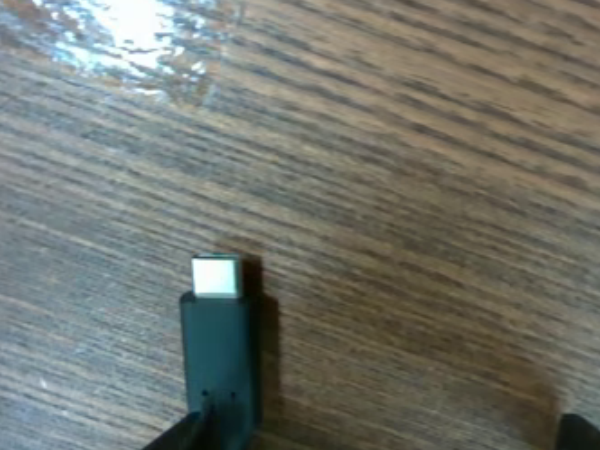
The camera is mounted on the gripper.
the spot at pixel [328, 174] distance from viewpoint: 9 cm.
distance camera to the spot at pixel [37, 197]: 10 cm.
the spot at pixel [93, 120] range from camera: 10 cm.
